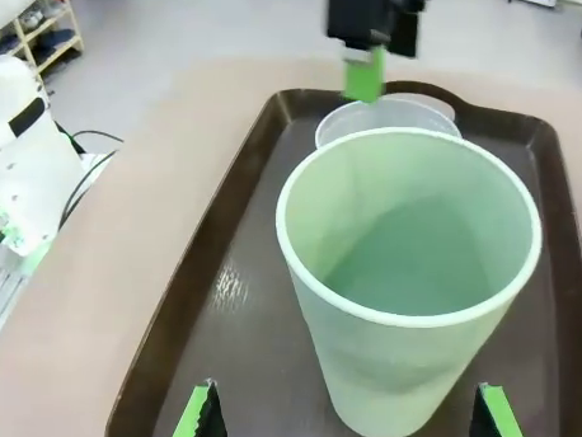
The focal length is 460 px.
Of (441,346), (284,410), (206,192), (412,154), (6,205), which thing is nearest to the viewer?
(441,346)

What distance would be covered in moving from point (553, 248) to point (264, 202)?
0.781 ft

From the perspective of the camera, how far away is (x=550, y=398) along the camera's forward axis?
0.779 feet

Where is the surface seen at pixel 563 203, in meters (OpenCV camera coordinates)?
(0.222, -0.016, 0.332)

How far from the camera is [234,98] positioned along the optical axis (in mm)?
521

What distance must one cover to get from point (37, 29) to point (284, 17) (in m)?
1.612

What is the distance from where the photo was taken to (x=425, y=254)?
0.687 feet

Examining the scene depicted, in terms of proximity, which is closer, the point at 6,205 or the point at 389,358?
the point at 389,358

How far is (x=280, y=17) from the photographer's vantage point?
2.813m

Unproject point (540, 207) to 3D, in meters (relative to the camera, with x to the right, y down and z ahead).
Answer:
(0.212, -0.013, 0.354)

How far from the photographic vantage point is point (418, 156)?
0.582ft

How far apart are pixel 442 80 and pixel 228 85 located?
0.843 ft

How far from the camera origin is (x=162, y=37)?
282.0cm

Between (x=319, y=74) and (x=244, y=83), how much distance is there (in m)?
0.091

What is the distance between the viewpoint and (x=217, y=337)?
0.990 ft

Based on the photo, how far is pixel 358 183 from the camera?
18.6 cm

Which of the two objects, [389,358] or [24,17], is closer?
[389,358]

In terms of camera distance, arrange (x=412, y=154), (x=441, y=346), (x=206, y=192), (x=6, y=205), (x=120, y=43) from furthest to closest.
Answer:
(x=120, y=43), (x=6, y=205), (x=206, y=192), (x=412, y=154), (x=441, y=346)

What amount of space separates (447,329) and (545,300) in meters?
0.219

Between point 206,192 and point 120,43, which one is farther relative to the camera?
point 120,43

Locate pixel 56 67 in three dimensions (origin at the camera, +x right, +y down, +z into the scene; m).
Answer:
(-1.625, -1.056, 2.793)

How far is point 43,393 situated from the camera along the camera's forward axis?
288mm

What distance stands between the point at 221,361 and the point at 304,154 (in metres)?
0.215
